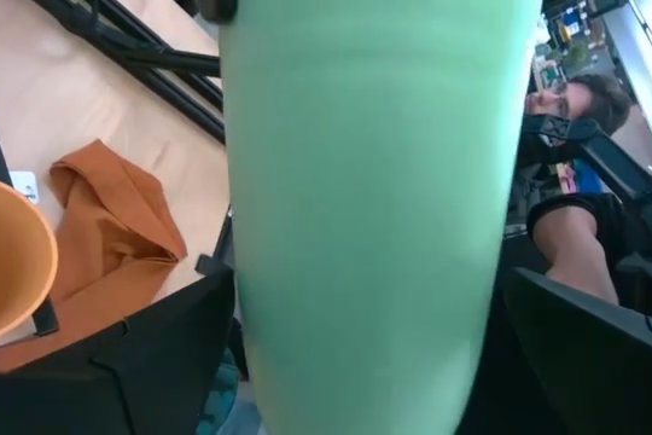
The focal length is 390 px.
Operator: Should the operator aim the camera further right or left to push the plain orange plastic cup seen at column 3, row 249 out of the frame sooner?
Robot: Right.
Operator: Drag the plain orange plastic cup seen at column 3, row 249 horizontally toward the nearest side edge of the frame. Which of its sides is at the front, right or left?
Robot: Left.
